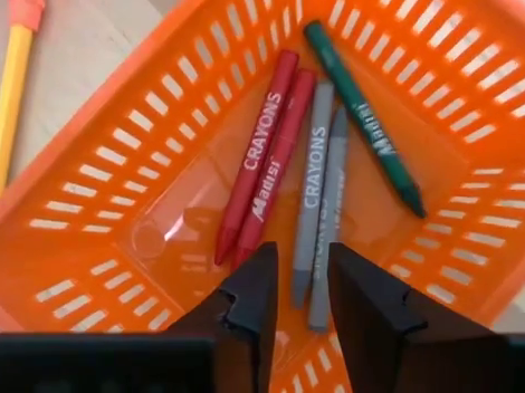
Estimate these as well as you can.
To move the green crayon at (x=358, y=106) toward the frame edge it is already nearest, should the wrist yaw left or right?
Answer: left
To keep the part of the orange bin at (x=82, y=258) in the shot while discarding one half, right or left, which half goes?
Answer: right
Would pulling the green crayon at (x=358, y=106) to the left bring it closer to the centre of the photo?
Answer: yes
